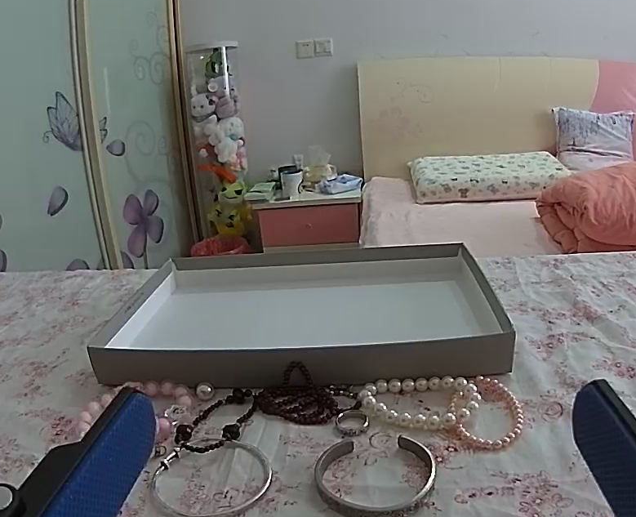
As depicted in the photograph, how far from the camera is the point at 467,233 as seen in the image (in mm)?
1556

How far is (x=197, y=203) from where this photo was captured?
2.565 m

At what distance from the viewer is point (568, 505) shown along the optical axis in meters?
0.217

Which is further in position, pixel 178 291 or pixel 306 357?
pixel 178 291

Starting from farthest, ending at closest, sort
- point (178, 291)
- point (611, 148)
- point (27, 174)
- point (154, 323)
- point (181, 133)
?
point (181, 133)
point (611, 148)
point (27, 174)
point (178, 291)
point (154, 323)

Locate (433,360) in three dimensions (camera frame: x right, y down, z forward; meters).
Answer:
(0.079, 0.071, 0.339)

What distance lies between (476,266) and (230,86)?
1.977 meters

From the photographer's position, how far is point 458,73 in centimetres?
215.8

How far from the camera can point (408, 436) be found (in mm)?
295

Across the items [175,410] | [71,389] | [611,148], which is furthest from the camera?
[611,148]

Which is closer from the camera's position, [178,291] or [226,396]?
[226,396]

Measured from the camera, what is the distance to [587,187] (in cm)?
122.2

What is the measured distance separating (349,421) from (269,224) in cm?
190.5

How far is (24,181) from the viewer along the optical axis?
1288 millimetres

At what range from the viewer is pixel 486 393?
1.071 feet

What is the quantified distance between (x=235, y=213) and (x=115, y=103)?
2.542ft

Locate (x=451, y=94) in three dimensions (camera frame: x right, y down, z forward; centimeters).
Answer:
(60.7, -75.9, 218.6)

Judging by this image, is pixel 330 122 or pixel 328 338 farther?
pixel 330 122

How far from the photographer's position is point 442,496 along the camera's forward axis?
24.3 cm

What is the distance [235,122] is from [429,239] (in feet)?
3.804

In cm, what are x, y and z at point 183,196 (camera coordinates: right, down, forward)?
(-67.3, -30.4, 243.9)

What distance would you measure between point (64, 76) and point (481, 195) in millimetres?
1582

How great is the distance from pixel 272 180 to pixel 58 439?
214.8cm
